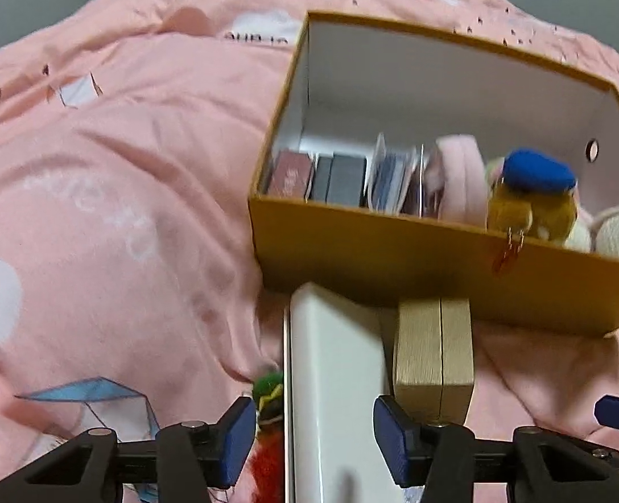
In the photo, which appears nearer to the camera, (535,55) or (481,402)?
(481,402)

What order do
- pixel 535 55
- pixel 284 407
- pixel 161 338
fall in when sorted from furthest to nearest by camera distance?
1. pixel 535 55
2. pixel 284 407
3. pixel 161 338

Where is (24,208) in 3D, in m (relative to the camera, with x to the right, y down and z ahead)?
(-0.137, -0.025, 0.172)

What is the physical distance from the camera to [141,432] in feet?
0.59

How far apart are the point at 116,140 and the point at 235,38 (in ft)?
1.13

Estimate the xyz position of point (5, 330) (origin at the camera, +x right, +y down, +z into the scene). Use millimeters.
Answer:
(-124, 28, 138)

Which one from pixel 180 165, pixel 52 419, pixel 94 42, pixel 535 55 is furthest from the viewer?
pixel 94 42

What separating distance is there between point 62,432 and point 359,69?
371 millimetres

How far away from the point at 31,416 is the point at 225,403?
0.398 feet

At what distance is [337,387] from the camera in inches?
8.70

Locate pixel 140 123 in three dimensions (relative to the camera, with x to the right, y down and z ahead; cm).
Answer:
(-10.6, -8.4, 24.8)

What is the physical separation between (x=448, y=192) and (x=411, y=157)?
0.04 m

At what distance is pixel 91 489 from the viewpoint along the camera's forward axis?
0.200ft

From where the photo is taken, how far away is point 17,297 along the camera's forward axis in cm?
14.7

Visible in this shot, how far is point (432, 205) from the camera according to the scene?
0.784 feet

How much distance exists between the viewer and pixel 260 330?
278mm

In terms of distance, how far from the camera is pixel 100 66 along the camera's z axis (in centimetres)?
41.6

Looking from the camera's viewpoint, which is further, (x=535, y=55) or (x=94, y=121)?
(x=535, y=55)

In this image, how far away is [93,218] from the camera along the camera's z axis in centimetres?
18.9

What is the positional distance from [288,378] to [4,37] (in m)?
1.72

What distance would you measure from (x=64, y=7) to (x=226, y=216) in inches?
76.69

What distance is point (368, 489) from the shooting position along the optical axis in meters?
0.19

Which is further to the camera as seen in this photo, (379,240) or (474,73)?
(474,73)
